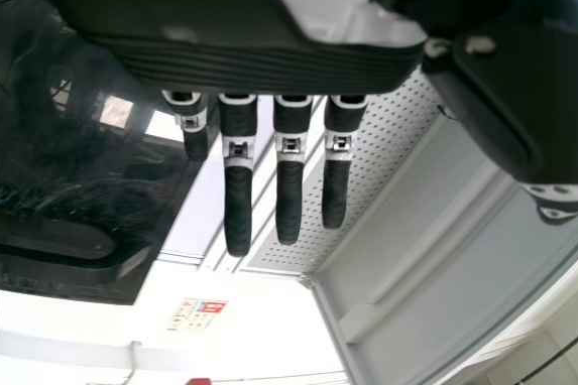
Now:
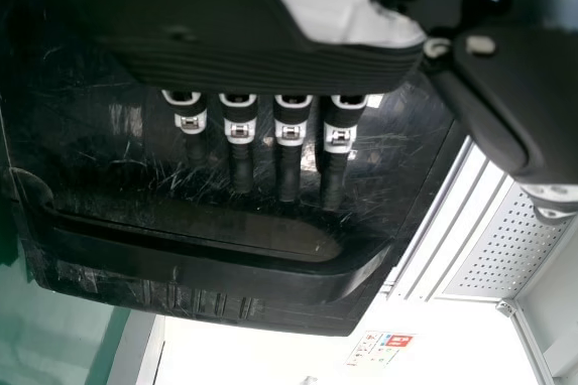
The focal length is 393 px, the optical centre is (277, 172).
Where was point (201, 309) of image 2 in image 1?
[21, 286]
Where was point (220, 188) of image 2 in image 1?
[30, 205]
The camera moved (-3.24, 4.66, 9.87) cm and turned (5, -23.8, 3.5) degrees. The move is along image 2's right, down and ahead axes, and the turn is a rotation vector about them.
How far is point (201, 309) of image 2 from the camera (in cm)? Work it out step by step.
Same point in image 1: (21, 286)
Lens distortion: too large to triangulate
Depth ≈ 24.1 cm
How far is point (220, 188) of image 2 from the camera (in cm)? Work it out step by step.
Same point in image 1: (30, 205)
Lens distortion: too large to triangulate
Depth ≈ 19.2 cm
